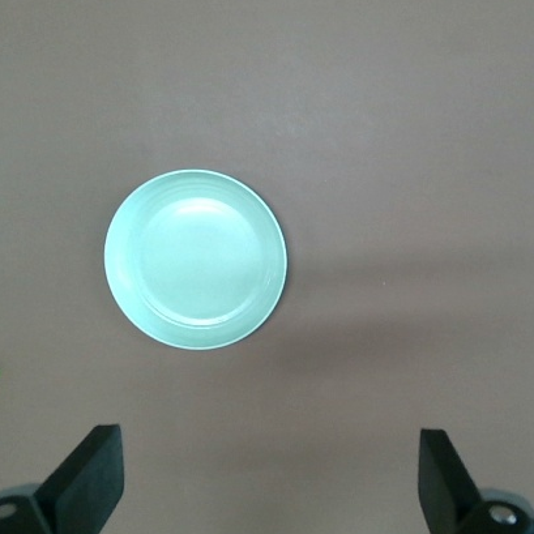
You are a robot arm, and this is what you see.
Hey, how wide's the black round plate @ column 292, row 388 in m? I can't spot any black round plate.
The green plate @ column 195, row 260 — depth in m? The green plate @ column 195, row 260 sits about 0.569 m away.
